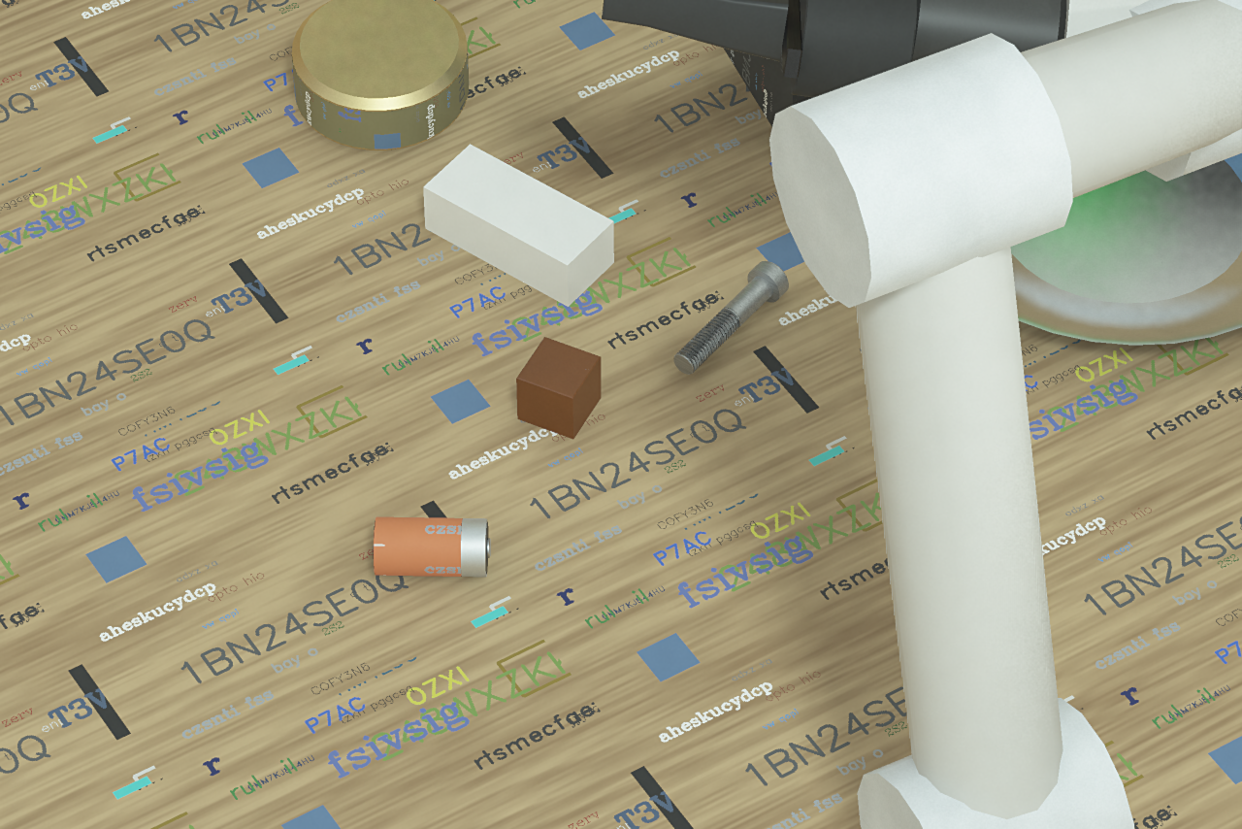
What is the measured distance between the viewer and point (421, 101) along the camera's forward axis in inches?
91.91

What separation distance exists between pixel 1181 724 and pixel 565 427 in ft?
1.04

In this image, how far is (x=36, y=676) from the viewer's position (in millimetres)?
2139

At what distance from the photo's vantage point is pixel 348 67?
2.35 m

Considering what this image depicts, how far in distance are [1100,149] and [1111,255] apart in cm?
51.6

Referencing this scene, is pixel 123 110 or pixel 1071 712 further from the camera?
pixel 123 110

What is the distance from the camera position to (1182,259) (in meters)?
2.30

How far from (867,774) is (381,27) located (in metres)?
0.63

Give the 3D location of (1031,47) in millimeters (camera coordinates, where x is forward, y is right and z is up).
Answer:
(1937, 163, 146)

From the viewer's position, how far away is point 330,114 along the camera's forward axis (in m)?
2.34

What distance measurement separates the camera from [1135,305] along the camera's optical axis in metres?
2.28

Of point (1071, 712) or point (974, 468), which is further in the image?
point (1071, 712)

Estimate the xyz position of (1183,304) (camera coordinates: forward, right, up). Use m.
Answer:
(2.277, 0.263, 0.051)

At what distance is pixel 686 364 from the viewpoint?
2247mm

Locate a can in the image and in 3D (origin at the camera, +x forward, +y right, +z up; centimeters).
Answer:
(380, 72), at (234.2, -11.5, 16.4)

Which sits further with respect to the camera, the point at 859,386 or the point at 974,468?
the point at 859,386

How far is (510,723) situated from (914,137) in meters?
0.52

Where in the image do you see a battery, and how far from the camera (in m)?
[431,547], 2.158 m

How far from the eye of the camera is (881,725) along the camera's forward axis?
83.41 inches
